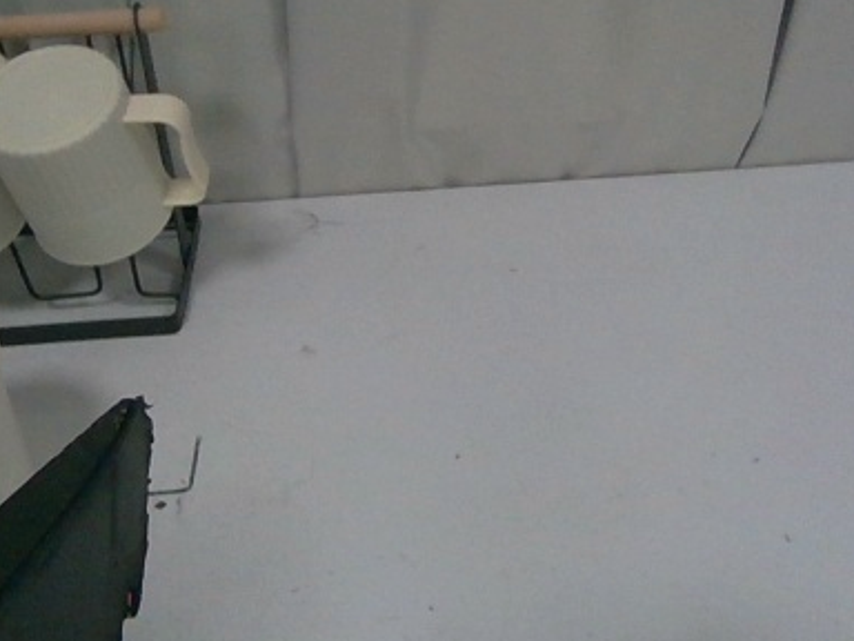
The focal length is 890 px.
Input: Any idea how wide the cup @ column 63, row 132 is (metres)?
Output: 0.093 metres
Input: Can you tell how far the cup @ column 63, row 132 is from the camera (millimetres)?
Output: 426 millimetres
